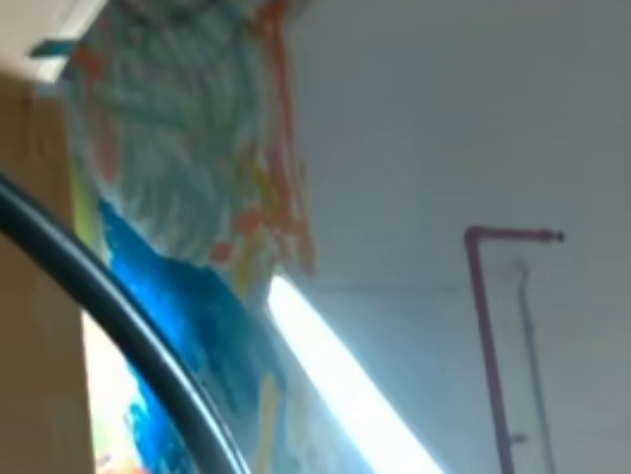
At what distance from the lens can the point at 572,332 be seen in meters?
2.279

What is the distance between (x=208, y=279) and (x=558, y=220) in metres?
1.166

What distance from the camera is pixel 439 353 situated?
8.615 ft

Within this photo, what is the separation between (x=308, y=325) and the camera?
239.2 cm

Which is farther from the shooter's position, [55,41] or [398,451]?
[398,451]

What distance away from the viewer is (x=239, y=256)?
2812mm

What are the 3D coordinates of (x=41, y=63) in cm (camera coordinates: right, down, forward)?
(-30.5, -19.3, 85.9)

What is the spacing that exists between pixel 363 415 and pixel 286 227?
0.959m

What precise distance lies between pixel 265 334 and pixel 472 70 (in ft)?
3.750

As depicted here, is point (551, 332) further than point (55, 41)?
Yes

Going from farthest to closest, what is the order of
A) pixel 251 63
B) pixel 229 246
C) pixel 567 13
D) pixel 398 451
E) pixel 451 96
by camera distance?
pixel 251 63, pixel 229 246, pixel 451 96, pixel 567 13, pixel 398 451

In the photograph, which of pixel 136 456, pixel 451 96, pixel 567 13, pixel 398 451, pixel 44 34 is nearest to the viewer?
pixel 44 34

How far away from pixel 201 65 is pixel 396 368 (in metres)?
1.314

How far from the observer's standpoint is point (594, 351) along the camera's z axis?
222.8 centimetres

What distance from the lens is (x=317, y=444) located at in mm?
2808

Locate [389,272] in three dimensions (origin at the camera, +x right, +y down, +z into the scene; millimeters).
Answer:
(262, 132, 2793)

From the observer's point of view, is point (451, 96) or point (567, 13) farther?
point (451, 96)

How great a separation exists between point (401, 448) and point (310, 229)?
1.150 meters

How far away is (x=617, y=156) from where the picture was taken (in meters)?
2.157

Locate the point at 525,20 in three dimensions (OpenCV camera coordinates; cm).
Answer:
(62.5, -64.6, 238.1)

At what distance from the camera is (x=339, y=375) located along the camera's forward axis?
2.286m

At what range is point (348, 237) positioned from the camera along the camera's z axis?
292.7 centimetres

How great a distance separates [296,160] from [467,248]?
33.95 inches
